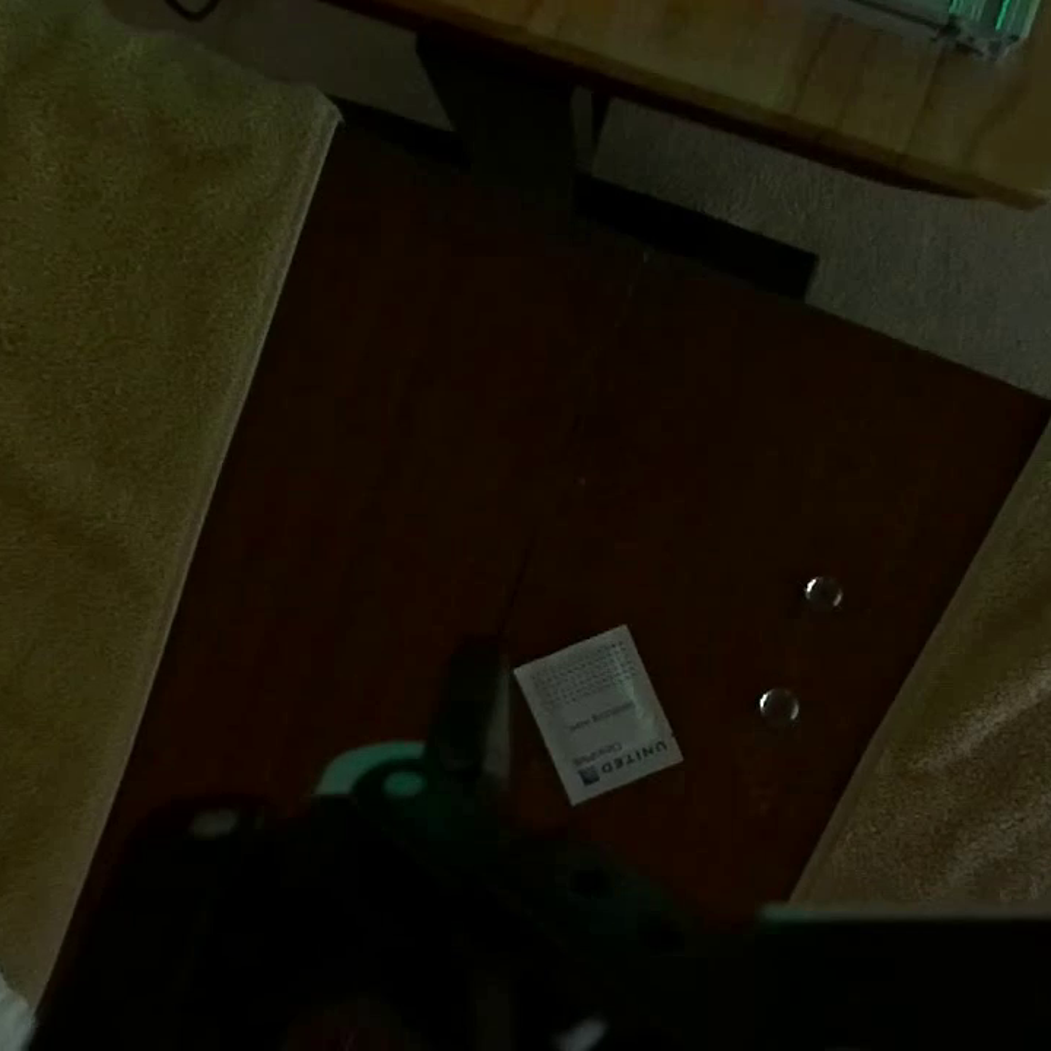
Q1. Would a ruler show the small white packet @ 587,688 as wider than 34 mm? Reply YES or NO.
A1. YES

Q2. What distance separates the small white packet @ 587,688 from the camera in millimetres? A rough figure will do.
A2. About 560 mm from the camera.

